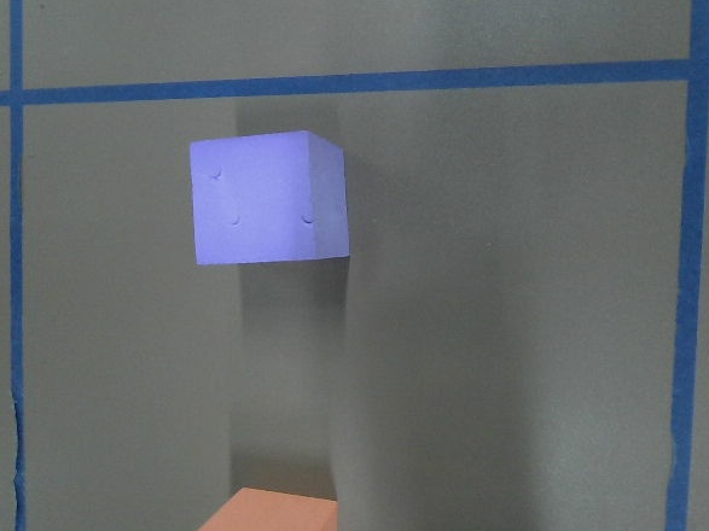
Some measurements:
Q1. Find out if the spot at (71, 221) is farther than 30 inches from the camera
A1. nope

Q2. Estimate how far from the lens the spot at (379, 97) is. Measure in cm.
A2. 30.8

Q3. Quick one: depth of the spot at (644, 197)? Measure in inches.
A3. 10.9

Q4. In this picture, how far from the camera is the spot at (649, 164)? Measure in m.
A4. 0.276

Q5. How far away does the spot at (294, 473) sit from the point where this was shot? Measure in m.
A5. 0.335

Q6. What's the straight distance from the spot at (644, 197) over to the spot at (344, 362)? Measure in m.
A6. 0.182

